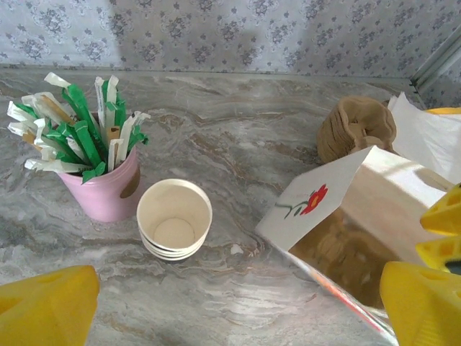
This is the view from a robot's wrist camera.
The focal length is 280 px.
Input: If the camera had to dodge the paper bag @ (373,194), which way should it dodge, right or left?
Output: Left
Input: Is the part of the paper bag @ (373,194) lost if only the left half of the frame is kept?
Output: Yes
